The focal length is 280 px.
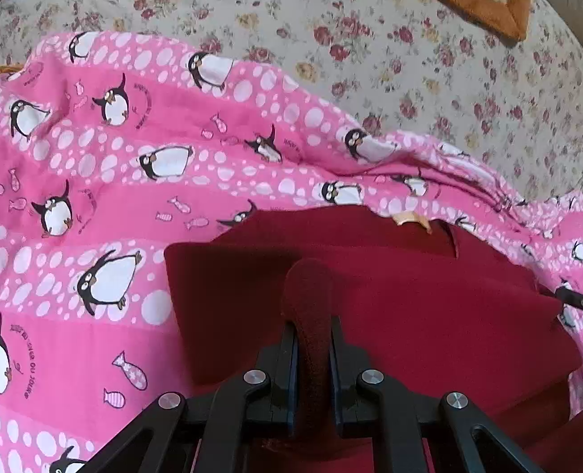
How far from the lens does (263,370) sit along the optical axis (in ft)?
0.265

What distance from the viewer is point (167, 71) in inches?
9.55

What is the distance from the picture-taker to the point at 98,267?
162mm

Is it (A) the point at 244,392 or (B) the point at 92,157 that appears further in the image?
(B) the point at 92,157

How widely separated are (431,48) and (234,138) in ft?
0.981

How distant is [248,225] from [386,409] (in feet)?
0.526

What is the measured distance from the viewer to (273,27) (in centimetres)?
26.5

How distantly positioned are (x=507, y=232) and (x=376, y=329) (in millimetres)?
390

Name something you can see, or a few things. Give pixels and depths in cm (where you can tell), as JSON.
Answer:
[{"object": "floral bedcover", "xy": [403, 57], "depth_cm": 28.7}, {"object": "pink penguin-print blanket", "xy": [89, 155], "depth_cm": 21.3}, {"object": "dark red garment", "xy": [426, 316]}]

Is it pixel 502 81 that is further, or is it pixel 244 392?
pixel 502 81

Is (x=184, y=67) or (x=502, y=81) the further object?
(x=502, y=81)

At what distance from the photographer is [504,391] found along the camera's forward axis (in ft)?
0.441

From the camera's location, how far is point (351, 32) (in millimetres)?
269

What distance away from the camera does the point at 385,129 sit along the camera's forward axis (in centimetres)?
31.9

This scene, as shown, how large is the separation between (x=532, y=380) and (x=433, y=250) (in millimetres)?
164

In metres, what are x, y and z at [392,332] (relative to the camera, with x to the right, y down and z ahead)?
(0.053, 0.051, 0.133)

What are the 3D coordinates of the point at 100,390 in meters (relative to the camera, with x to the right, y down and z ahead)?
(-0.108, 0.081, 0.107)

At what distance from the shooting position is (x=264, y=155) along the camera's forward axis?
302 millimetres
